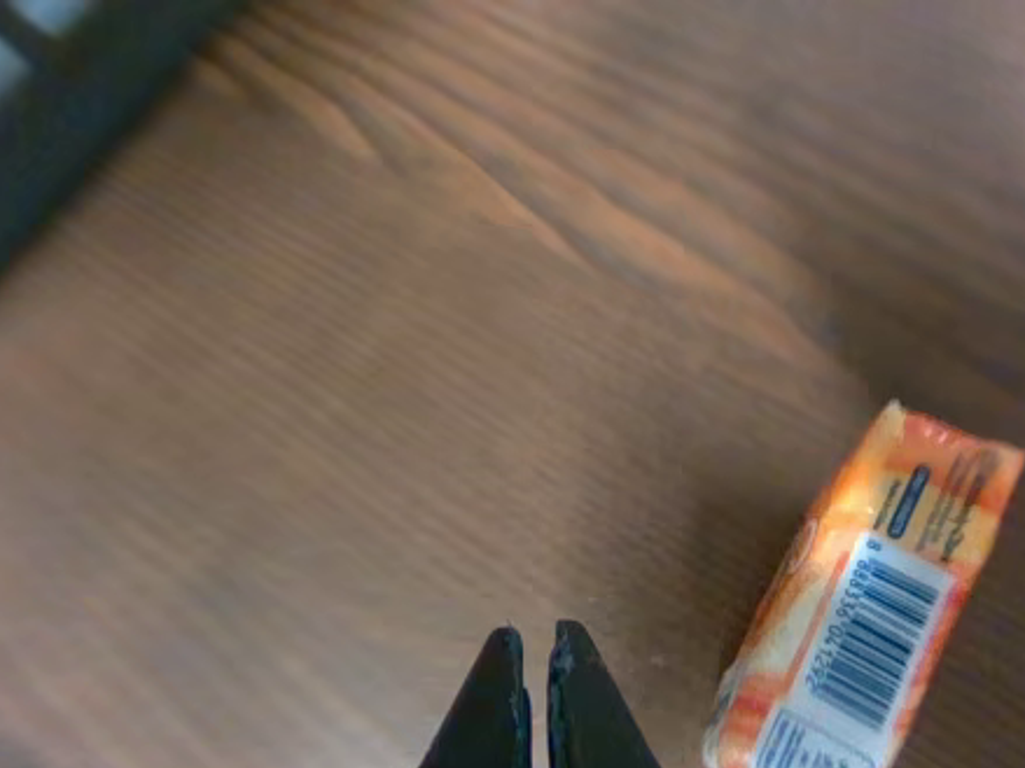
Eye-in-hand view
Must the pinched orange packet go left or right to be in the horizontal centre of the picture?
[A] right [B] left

[B] left

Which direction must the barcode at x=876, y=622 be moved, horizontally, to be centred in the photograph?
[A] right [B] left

[B] left

